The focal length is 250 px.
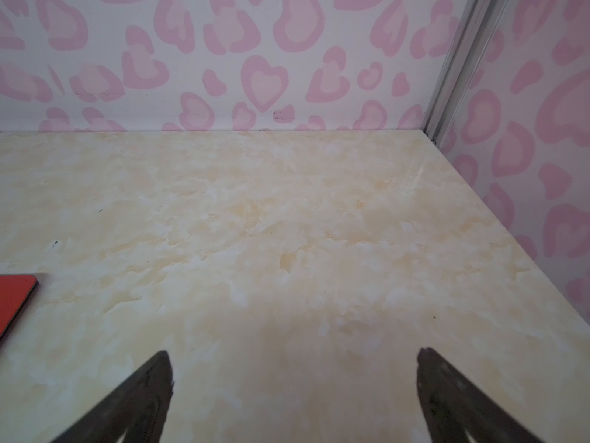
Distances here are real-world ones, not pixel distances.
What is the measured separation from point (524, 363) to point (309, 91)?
39.5 centimetres

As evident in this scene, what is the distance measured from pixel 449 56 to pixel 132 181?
1.566 feet

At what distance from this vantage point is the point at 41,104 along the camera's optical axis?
38.3 cm

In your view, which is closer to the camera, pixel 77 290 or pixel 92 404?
pixel 92 404

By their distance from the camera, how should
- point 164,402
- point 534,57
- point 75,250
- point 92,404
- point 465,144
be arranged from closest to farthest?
1. point 164,402
2. point 92,404
3. point 75,250
4. point 534,57
5. point 465,144

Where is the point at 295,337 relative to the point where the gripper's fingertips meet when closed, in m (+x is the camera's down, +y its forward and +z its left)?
(0.031, 0.091, -0.002)

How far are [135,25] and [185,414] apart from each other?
42.5cm

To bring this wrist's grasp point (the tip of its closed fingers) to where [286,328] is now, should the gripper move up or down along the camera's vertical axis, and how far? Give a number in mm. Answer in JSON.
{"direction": "down", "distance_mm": 26}

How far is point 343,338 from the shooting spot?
18.7 centimetres

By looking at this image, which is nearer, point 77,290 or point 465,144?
point 77,290

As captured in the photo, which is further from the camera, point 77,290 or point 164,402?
point 77,290

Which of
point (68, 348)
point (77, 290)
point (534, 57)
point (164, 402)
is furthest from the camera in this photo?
point (534, 57)

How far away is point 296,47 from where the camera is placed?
361 millimetres

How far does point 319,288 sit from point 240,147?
23.6 centimetres

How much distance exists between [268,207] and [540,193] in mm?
316

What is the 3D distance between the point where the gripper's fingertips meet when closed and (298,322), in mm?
102

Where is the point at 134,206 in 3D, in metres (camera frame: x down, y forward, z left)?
(-0.016, 0.273, 0.177)

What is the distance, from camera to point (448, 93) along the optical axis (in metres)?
0.394

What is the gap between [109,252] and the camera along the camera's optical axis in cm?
23.1

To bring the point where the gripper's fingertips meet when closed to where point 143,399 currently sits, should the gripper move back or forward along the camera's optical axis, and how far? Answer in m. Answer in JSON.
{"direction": "back", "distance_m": 0.018}

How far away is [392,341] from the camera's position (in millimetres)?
187

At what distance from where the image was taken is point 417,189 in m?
0.312

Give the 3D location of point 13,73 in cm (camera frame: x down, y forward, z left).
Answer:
(-19.9, 35.4, 40.3)

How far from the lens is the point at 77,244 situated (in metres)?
0.236

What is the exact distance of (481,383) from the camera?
0.559 feet

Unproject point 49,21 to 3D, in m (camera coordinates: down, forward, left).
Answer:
(-0.243, 0.321, 0.318)

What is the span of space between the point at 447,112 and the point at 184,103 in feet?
1.409
